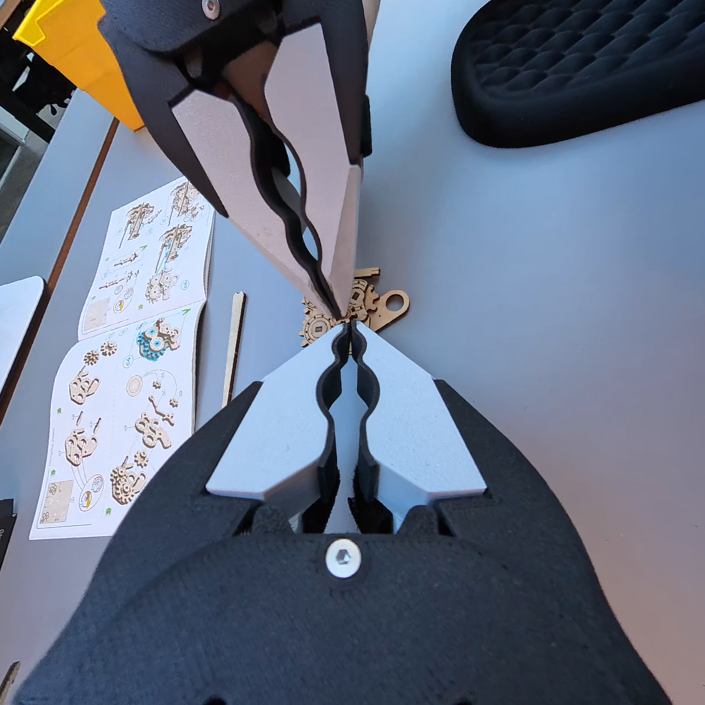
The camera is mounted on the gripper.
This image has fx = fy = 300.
Find the distance between the spot at (285, 140) and the camera. [centimetres] Round it.

11

Depth to the spot at (306, 78), please. [centimetres] Round it.

10

Give an estimate of the distance between the spot at (285, 140) and the spot at (149, 185). [centimetres] Round it.

29

Is the spot at (145, 336) less than 50 cm away from where the picture was taken? True or false?

True

depth of the spot at (149, 185)
[centimetres] Round it.

31

Estimate the real-world distance between the spot at (621, 595) and the spot at (135, 696). [centimetres] Round it.

14

Is the spot at (621, 595) less than 18 cm out from the lens? True or false?

True

